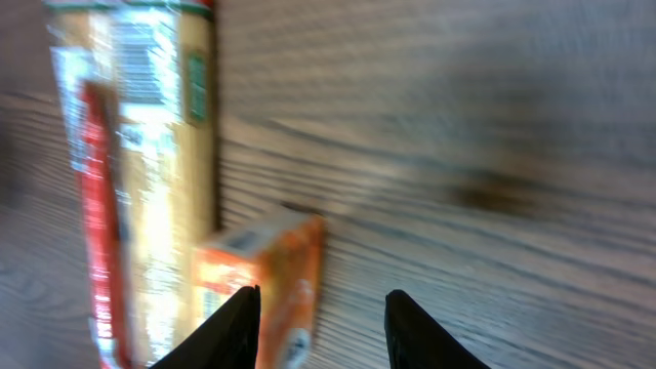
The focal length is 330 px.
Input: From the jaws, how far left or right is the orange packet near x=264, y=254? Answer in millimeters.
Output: Left: 20 millimeters
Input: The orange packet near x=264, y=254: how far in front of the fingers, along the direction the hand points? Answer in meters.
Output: Around 0.019 meters
